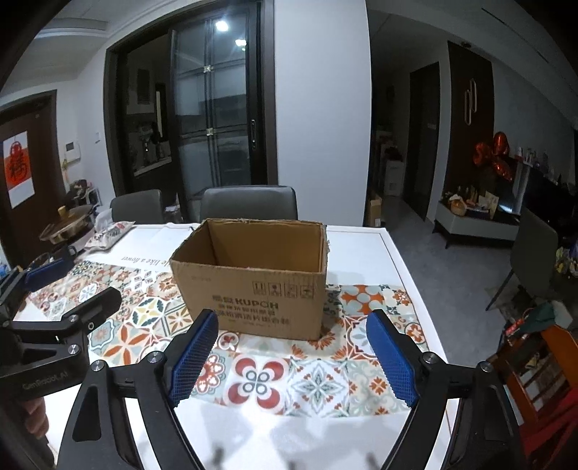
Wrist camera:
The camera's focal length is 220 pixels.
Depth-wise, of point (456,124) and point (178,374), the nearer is point (178,374).
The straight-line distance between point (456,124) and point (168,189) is three hundred thirty-eight centimetres.
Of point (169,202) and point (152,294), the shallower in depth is point (152,294).
